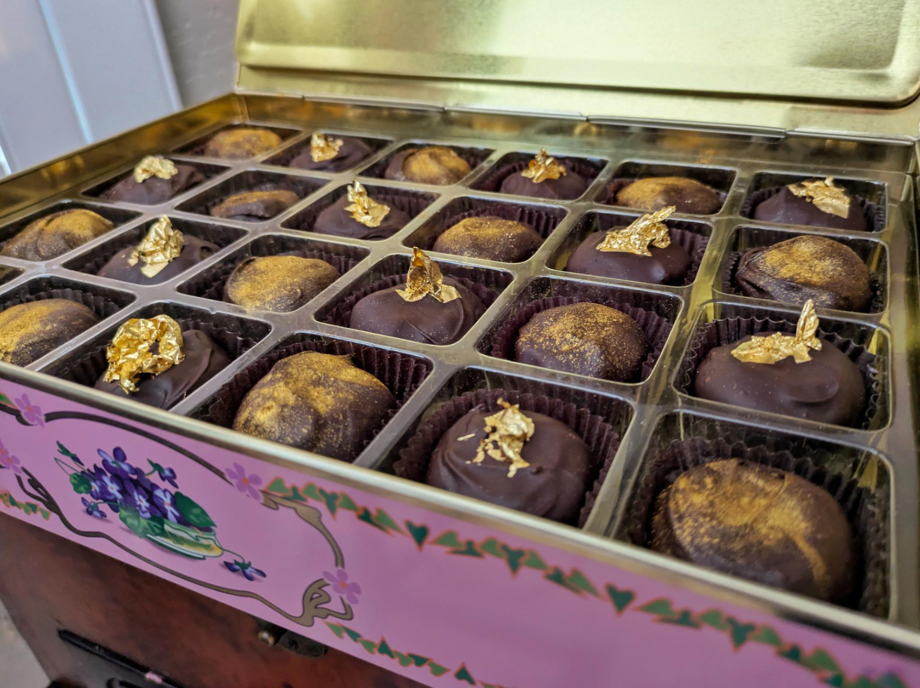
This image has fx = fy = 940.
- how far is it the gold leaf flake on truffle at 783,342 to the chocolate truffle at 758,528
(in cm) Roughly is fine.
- Approx. 4 centimeters.
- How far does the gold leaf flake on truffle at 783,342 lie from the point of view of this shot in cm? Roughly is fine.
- Approx. 17 centimeters.
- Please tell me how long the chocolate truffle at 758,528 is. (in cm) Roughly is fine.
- Approx. 3 centimeters.
